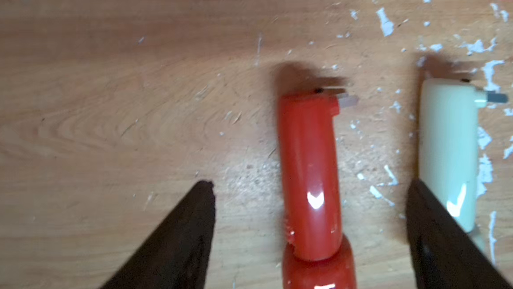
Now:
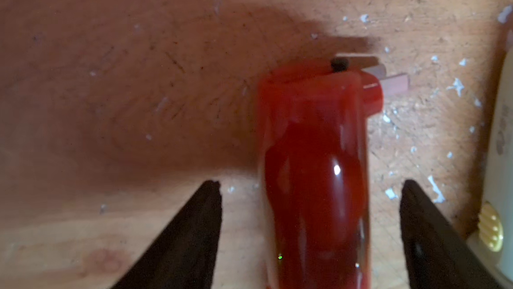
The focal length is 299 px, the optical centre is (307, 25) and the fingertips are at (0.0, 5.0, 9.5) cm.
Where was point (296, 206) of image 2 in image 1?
[296, 176]
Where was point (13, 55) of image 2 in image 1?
[163, 90]
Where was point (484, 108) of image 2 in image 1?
[416, 120]
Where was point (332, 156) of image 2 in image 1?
[312, 142]
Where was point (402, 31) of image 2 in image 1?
[358, 73]
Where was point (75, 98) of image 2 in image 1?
[188, 111]
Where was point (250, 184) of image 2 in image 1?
[274, 164]
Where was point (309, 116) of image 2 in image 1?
[300, 118]
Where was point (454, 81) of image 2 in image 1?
[393, 103]
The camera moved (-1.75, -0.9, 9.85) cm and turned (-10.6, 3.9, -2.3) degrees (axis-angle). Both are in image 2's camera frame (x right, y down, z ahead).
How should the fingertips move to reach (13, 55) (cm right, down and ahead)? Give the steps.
Match in image 1: (163, 90)
Lens distortion: small
Corrected for the turn = (163, 90) rotated by (10.6, -3.9, 2.3) degrees = (139, 29)
Parallax in x = 139 − 13 = 126 px
Pixels from centre = 139 − 307 = -168 px
Depth = (focal length × move right − pixels from centre × move ahead) ÷ parallax = (299 × (-1.75) − (-168) × 9.85) ÷ 126 = (-523.25 − (-1654.8)) ÷ 126 = 1131.55 ÷ 126 = 9.0 cm
Right of the camera = (x − centre x) × depth ÷ focal length = (13 − 307) × 9.0 ÷ 299 = -8.8 cm
Down from the camera = (y − centre y) × depth ÷ focal length = (55 − 25) × 9.0 ÷ 299 = 0.9 cm
From the fingertips = (right, down, depth) − fingertips = (-8.8, 0.9, 9.0) − (0.0, 5.0, 9.5) = (-8.8, -4.1, -0.5) cm
Between the fingers? no
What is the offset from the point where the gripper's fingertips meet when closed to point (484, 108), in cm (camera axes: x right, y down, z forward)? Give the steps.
Match in image 1: (416, 120)
Lens distortion: small
Corrected for the turn = (416, 120) rotated by (10.6, -3.9, 2.3) degrees = (387, 64)
Parallax in x = 387 − 484 = -97 px
Pixels from centre = 387 − 307 = 80 px
Depth = (focal length × move right − pixels from centre × move ahead) ÷ parallax = (299 × (-1.75) − 80 × 9.85) ÷ (-97) = (-523.25 − 788) ÷ (-97) = -1311.25 ÷ (-97) = 13.5 cm
Right of the camera ≈ 8.0 cm
Down from the camera ≈ 3.5 cm
From the fingertips = (right, down, depth) − fingertips = (8.0, 3.5, 13.5) − (0.0, 5.0, 9.5) = (8.0, -1.5, 4.0) cm
Between the fingers? no
